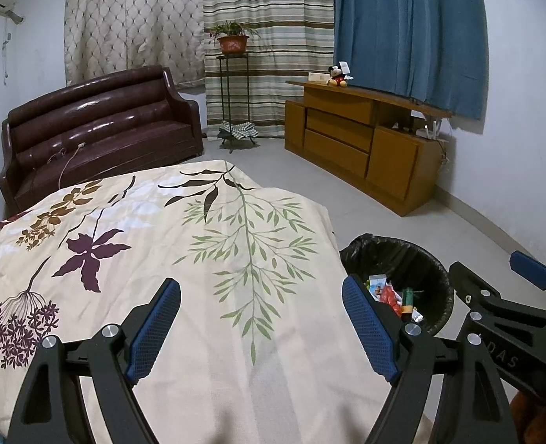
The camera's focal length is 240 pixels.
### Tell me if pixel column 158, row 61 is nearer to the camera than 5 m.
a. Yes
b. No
a

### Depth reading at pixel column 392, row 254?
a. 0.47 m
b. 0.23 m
a

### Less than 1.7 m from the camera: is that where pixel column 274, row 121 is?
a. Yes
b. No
b

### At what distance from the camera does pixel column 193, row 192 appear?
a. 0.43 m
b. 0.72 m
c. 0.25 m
a

